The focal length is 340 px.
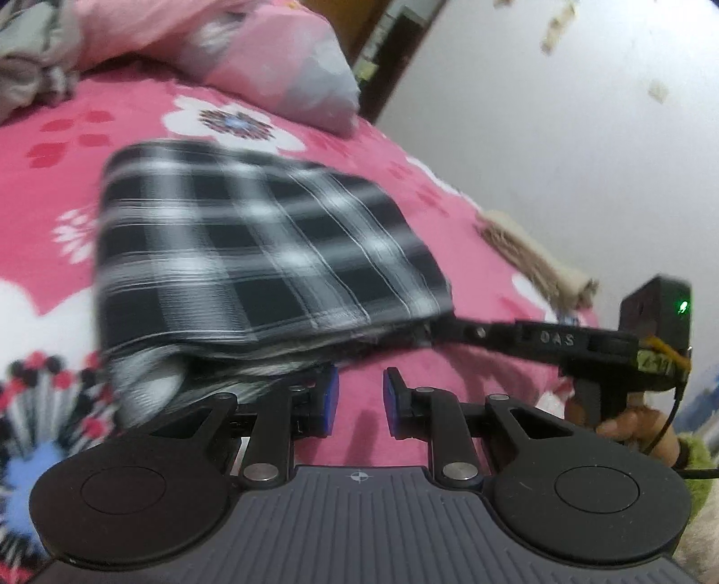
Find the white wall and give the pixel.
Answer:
(562, 112)

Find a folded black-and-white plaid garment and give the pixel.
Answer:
(252, 243)

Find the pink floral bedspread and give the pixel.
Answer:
(450,234)

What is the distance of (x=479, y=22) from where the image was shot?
135.6 centimetres

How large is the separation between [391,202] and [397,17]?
3002 millimetres

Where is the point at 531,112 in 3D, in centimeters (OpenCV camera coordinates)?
(79.5, -85.5, 125.5)

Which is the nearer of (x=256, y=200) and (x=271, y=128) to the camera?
(x=256, y=200)

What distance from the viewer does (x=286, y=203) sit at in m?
0.23

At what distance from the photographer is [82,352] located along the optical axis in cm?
11.2

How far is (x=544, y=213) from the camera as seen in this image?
4.177 feet

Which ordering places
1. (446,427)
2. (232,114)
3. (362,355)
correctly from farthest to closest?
(232,114), (362,355), (446,427)

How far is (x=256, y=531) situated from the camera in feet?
0.14

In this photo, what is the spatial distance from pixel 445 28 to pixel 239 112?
1.83 metres

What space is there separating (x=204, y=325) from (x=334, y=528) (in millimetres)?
106

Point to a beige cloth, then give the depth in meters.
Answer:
(530, 252), 0.490 meters

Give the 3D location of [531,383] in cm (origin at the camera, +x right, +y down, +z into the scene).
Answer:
(15.6, 8.0, 27.3)

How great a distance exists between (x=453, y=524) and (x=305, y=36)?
737 millimetres

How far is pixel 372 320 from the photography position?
17.5 centimetres

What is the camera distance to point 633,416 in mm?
151

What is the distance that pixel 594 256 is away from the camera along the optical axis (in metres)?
1.12

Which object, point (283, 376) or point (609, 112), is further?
point (609, 112)
